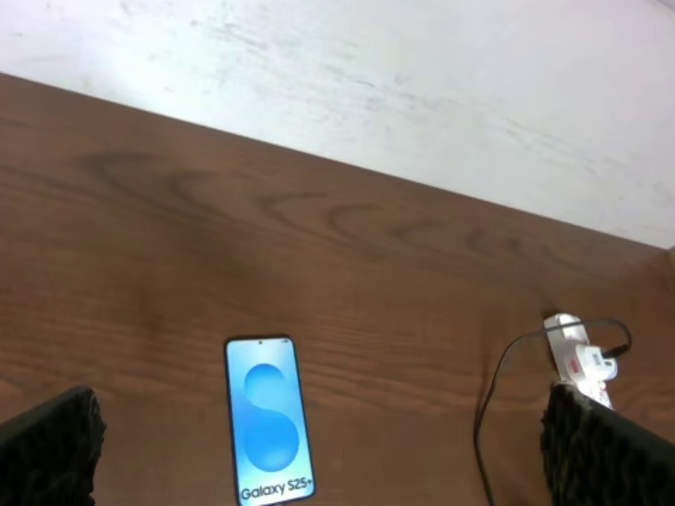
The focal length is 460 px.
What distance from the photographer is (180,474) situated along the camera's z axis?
1.302ft

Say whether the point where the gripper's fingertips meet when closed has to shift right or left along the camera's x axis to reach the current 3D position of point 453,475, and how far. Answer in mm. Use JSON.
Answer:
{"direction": "right", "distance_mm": 132}

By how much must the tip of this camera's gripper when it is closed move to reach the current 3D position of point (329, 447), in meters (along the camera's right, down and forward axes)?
(-0.005, 0.165, 0.370)

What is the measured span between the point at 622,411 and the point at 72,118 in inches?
33.10

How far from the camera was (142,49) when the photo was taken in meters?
0.49

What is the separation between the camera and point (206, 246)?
513 mm

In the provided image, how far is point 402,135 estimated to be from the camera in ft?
2.08

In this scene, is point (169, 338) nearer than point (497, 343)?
Yes

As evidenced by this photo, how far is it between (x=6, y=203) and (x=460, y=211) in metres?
0.60

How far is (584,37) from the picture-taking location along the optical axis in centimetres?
51.8

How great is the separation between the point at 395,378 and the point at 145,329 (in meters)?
0.28

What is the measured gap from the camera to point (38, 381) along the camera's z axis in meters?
0.38

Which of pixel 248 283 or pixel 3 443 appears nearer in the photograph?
pixel 3 443

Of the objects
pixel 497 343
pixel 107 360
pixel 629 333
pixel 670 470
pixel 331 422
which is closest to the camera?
pixel 670 470

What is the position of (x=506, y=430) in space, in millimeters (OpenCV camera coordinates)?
(212, 222, 571)

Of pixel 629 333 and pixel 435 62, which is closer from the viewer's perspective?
pixel 435 62

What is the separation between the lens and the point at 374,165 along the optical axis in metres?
0.68

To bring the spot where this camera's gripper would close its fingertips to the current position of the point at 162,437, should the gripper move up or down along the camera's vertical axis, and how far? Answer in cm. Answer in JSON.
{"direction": "down", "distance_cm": 13.2}

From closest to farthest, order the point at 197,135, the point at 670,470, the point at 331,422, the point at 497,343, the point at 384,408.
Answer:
the point at 670,470 < the point at 331,422 < the point at 384,408 < the point at 197,135 < the point at 497,343

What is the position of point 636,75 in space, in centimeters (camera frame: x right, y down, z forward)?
(37.3, -22.2, 57.1)

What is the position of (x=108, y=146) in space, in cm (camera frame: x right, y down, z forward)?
(-26.2, -12.2, 51.8)

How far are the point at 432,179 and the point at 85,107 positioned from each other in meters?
0.49

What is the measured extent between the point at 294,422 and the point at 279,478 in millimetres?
53

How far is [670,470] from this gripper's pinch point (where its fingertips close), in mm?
58

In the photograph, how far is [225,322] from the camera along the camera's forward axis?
0.48m

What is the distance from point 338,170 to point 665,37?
42.0 centimetres

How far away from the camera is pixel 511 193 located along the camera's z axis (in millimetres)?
767
